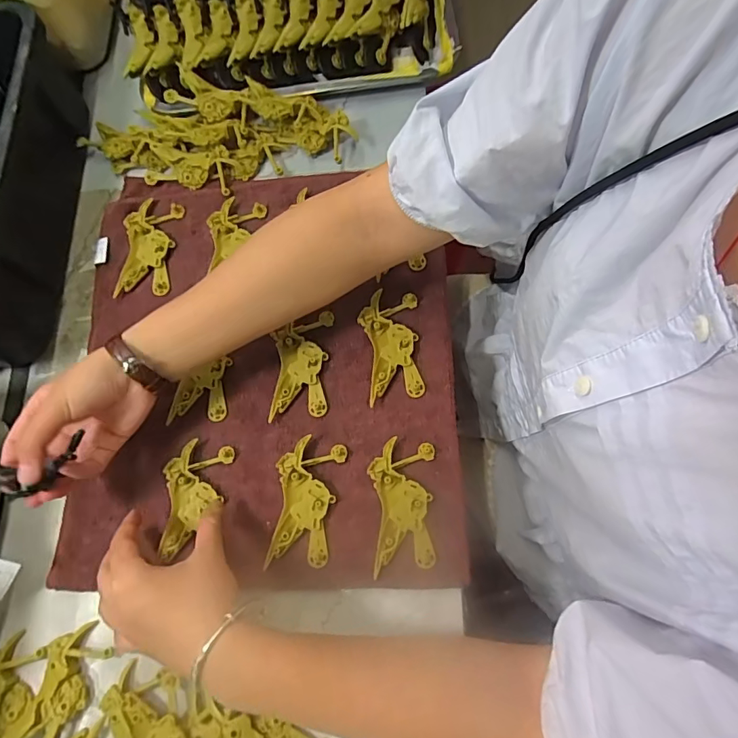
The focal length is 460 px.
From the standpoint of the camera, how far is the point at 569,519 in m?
0.327

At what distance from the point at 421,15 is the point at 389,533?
508 mm

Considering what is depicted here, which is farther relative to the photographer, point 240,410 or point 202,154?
point 202,154

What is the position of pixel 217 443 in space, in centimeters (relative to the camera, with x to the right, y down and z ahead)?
(-13.2, 6.5, 40.4)

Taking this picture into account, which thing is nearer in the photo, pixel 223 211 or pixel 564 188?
pixel 564 188

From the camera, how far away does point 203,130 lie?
1.562ft

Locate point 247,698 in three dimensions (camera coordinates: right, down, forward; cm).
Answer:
(-7.0, 18.9, 26.4)

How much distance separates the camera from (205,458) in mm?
400

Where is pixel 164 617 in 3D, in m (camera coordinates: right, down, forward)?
(-0.124, 0.151, 0.282)

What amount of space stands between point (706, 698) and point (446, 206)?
0.264 meters

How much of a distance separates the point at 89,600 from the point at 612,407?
42.6 centimetres

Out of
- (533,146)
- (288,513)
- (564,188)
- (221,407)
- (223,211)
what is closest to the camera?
(533,146)

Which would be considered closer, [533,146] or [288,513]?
[533,146]

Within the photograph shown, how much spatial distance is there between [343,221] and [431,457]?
20.0 cm

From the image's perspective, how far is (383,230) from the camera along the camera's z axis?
0.337 m

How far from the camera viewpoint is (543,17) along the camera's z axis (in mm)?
223

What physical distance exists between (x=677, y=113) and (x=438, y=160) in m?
0.120

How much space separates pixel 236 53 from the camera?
1.585ft

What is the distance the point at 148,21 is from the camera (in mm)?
497

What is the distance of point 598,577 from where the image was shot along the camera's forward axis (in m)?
0.290

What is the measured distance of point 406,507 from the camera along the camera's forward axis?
367mm

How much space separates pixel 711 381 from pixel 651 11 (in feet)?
0.503

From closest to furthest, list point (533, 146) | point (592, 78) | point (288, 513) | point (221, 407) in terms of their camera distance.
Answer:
1. point (592, 78)
2. point (533, 146)
3. point (288, 513)
4. point (221, 407)
